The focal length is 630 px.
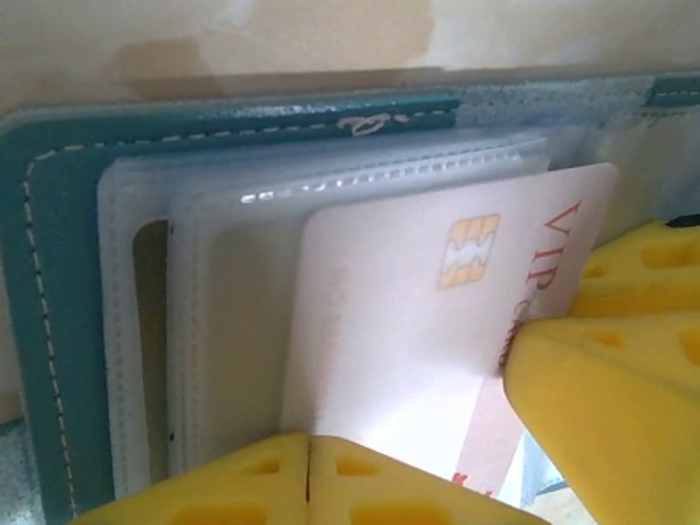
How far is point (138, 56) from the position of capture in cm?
6.2

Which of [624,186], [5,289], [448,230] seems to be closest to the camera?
[5,289]

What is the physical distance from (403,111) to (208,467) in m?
0.05

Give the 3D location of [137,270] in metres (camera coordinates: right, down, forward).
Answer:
(-0.024, 0.001, 0.069)

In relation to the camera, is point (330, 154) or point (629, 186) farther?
point (629, 186)

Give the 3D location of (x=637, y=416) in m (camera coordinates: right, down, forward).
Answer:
(0.039, 0.021, 0.088)

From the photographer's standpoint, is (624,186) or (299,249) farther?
(624,186)

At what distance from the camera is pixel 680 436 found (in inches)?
3.27

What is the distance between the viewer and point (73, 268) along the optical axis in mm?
67

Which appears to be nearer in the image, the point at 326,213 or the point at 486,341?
the point at 326,213

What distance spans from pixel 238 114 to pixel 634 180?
8.1 cm

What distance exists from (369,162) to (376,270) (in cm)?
1.5

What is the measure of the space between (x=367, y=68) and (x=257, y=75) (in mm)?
15

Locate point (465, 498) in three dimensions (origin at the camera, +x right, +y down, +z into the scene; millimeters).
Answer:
(13, 27, 73)

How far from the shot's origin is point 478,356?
10.5cm

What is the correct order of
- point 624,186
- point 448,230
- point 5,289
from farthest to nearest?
point 624,186, point 448,230, point 5,289

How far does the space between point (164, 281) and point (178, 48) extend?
0.03m

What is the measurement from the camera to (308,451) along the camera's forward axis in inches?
3.33

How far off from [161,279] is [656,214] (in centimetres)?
10.2

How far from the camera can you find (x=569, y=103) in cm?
9.7

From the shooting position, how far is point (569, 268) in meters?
0.11

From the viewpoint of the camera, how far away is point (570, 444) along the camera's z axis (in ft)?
0.33

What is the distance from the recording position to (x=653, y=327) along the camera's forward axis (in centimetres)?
9.6
